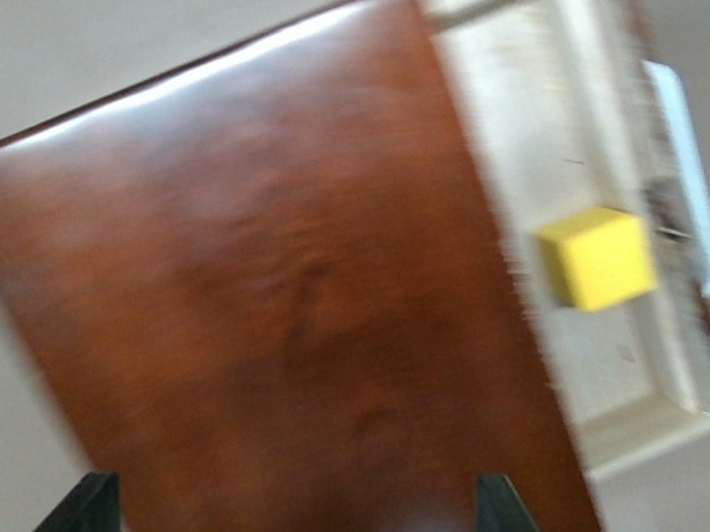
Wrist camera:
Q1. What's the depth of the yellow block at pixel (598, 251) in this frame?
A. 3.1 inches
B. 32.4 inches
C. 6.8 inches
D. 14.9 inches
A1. D

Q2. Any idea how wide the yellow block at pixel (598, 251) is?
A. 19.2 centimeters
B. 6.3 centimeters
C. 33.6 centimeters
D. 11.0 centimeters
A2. B

